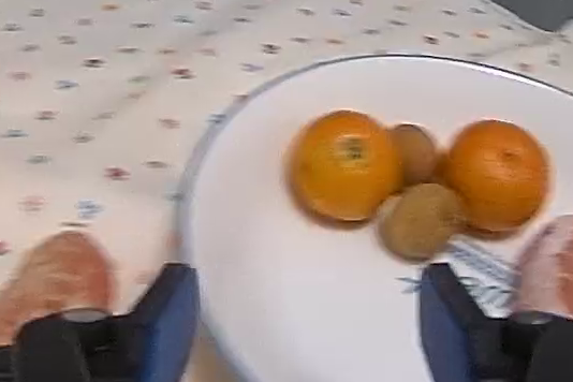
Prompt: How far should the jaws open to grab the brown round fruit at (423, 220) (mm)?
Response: About 30 millimeters

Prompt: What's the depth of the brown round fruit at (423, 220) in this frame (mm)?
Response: About 275 millimeters

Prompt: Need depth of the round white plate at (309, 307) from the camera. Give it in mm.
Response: About 260 millimeters

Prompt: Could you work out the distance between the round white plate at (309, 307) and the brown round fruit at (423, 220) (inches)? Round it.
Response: About 2 inches

